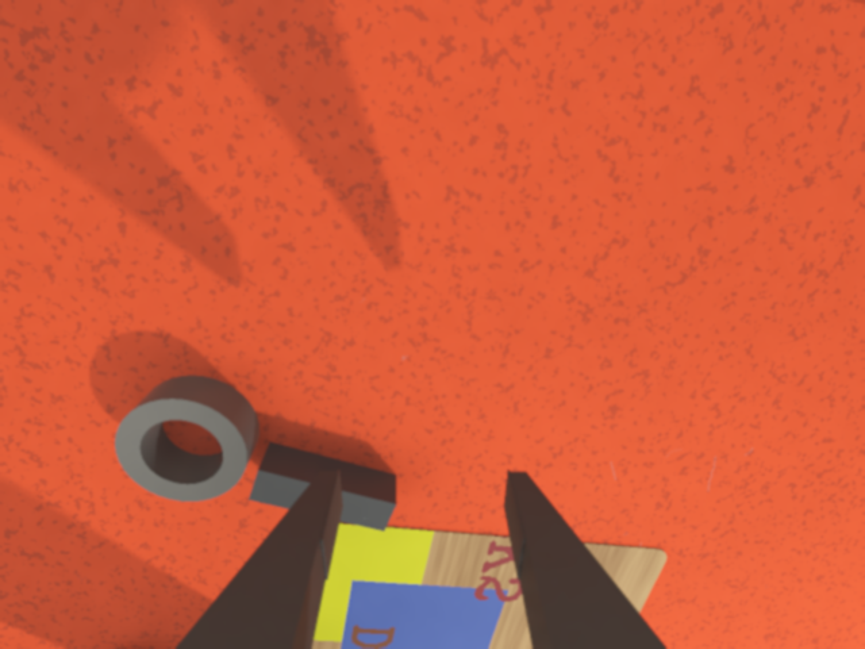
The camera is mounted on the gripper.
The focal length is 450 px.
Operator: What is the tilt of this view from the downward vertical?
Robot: 23°.
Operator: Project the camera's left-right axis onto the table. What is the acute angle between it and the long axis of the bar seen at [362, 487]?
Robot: 22°.
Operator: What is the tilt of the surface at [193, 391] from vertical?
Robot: 0°.
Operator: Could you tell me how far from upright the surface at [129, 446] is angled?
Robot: 90°.
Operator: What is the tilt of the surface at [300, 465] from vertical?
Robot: 0°.
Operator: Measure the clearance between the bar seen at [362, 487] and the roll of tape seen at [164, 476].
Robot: 0.2 in.
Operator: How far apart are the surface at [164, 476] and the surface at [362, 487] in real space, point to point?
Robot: 3.2 in.
